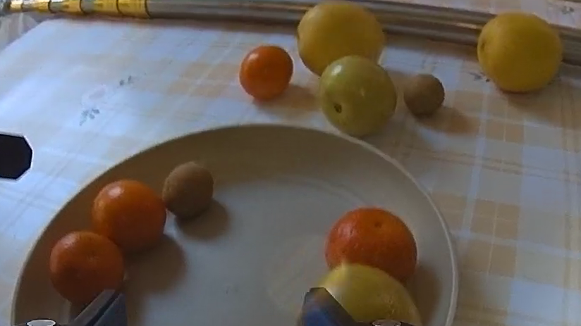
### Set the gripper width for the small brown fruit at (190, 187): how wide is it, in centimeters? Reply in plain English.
The breadth of the small brown fruit at (190, 187) is about 2.9 cm.

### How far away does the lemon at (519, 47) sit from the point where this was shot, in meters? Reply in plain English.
Relative to the camera, the lemon at (519, 47) sits at a depth of 0.290 m.

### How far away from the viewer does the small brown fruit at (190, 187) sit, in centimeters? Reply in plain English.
Along the camera's viewing axis, the small brown fruit at (190, 187) is 27.4 cm out.

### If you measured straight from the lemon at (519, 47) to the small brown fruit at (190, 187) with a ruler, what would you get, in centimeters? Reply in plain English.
The lemon at (519, 47) and the small brown fruit at (190, 187) sit about 22.5 cm from each other.

